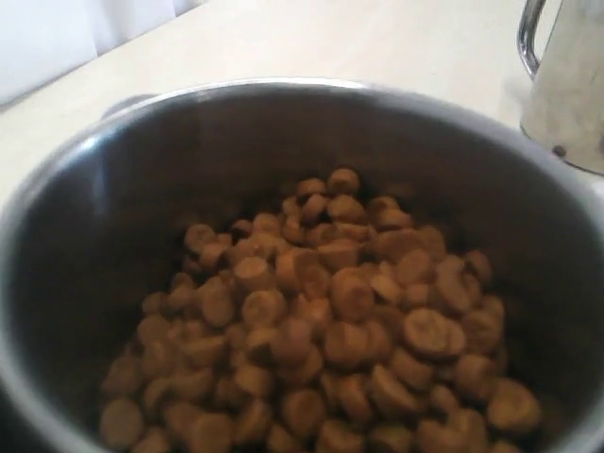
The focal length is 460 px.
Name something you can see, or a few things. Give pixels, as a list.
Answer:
- kibble [321,311]

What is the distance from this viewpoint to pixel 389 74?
302 millimetres

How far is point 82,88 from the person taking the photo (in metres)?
0.28

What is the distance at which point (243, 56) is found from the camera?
12.84 inches

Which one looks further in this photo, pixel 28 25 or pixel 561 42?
pixel 28 25

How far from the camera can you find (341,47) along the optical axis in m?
0.34

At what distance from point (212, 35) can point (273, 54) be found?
0.06 m

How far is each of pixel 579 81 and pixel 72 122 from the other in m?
0.25

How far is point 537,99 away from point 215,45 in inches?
8.72

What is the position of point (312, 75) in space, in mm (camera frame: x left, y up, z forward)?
(-8, 83, 300)

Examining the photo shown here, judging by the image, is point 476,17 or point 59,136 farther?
point 476,17

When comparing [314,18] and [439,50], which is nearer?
[439,50]

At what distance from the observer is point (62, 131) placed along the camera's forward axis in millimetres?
241

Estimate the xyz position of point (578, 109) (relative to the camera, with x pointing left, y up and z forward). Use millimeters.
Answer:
(-122, 42, 207)

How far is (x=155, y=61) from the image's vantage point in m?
0.32

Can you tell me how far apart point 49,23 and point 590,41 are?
0.29 m

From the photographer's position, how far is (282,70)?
30.8 centimetres

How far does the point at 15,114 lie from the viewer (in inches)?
10.04
